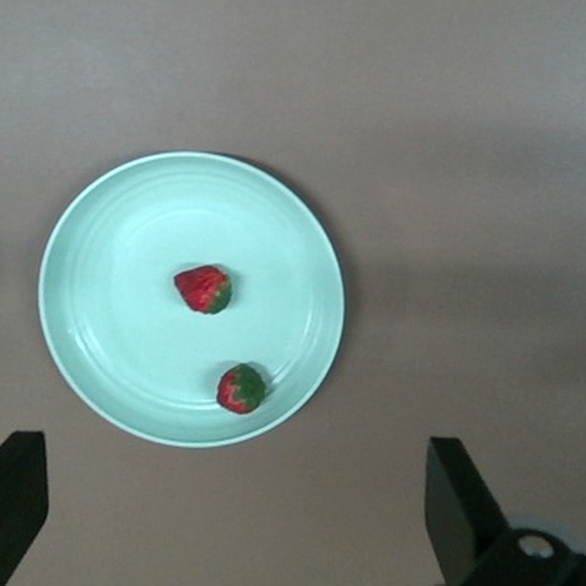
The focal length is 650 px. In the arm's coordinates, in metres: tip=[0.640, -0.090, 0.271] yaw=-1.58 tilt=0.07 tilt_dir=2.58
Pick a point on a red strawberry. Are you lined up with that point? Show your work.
Red strawberry: at (203, 288)
Where the gripper would land: (277, 265)
Error right in the picture: about -0.046 m
Error up in the picture: about -0.009 m
Picture right, in the arm's axes = (cos(yaw), sin(yaw)) = (cos(-1.58), sin(-1.58)) = (-0.009, -1.000)
Picture up, in the arm's axes = (-sin(yaw), cos(yaw)) = (1.000, -0.009)
Move = error right * picture right + error up * picture up = -0.046 * (-0.009, -1.000) + (-0.009) * (1.000, -0.009) = (-0.009, 0.046) m
New position = tip + move = (0.640, -0.090) + (-0.009, 0.046) = (0.631, -0.044) m
Length of the move = sqrt((-0.009)^2 + 0.046^2) = 0.047 m
Lined up (within 0.02 m)? 0.047 >= 0.02, so no
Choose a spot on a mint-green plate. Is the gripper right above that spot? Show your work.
Mint-green plate: at (145, 360)
Where the gripper would land: (277, 265)
Error right in the picture: about -0.093 m
Error up in the picture: about -0.067 m
Picture right, in the arm's axes = (cos(yaw), sin(yaw)) = (cos(-1.58), sin(-1.58)) = (-0.009, -1.000)
Picture up, in the arm's axes = (-sin(yaw), cos(yaw)) = (1.000, -0.009)
Move = error right * picture right + error up * picture up = -0.093 * (-0.009, -1.000) + (-0.067) * (1.000, -0.009) = (-0.066, 0.094) m
New position = tip + move = (0.640, -0.090) + (-0.066, 0.094) = (0.574, 0.004) m
Length of the move = sqrt((-0.066)^2 + 0.094^2) = 0.115 m
Lined up (within 0.02 m)? 0.115 >= 0.02, so no
